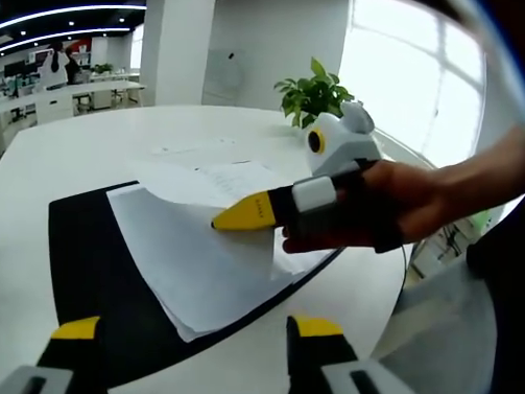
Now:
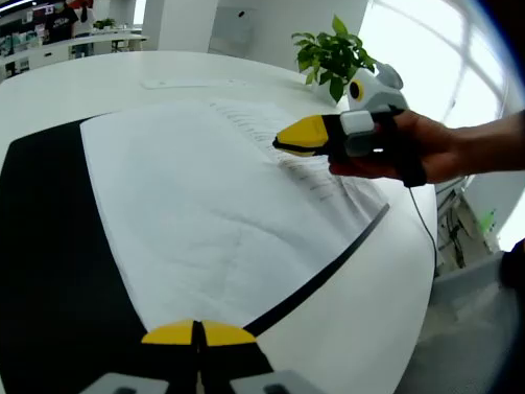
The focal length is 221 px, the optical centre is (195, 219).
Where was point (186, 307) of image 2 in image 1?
[193, 316]
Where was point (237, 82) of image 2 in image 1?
[227, 140]
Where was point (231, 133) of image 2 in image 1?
[220, 198]
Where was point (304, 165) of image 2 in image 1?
hidden
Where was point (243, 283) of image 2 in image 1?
[228, 302]
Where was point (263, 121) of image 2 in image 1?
[245, 184]
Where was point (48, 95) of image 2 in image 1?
[69, 159]
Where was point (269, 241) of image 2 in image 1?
[245, 276]
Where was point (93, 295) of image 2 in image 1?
[137, 312]
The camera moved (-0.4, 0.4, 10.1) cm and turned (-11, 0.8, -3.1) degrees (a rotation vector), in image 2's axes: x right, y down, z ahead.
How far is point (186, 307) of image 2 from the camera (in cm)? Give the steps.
In image 1: (193, 316)
Lens distortion: too large to triangulate
Depth by eye: about 12.7 cm
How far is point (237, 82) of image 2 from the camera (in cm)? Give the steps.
In image 1: (227, 140)
Lens distortion: too large to triangulate
Depth by eye: about 50.9 cm
